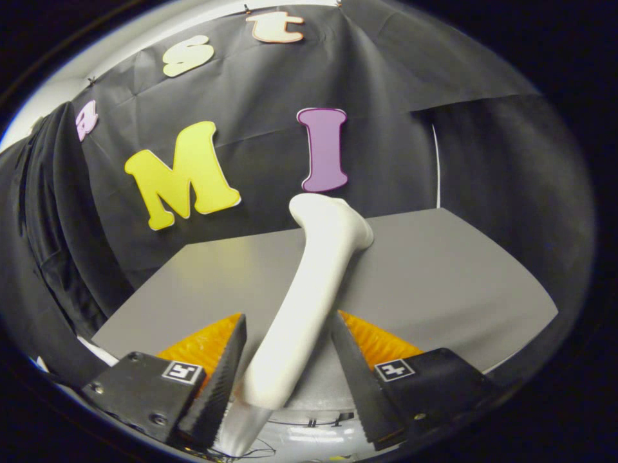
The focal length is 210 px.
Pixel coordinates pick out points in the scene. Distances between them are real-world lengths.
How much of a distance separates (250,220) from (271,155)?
8.80 inches

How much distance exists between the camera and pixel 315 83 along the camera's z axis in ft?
1.417

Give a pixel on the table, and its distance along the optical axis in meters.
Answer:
[452, 283], 0.139 meters

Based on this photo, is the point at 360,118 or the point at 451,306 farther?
the point at 360,118

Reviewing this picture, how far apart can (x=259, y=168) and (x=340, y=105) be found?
12.21 inches

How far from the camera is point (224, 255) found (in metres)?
0.291

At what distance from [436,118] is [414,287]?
0.555m

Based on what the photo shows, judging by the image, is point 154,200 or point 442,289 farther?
point 154,200

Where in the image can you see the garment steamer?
(311, 289)

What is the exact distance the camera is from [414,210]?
0.598 meters

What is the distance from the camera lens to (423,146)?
488 mm

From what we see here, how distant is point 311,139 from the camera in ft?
1.677

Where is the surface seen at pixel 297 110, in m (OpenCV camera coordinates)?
(-0.022, -0.379, 0.472)

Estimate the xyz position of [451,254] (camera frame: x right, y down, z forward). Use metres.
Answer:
(0.150, 0.026, 0.177)

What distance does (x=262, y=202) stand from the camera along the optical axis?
0.573 m

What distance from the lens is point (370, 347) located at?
93 mm

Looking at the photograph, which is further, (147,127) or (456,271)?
(147,127)

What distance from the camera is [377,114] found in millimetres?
467

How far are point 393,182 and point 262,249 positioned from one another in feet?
1.508
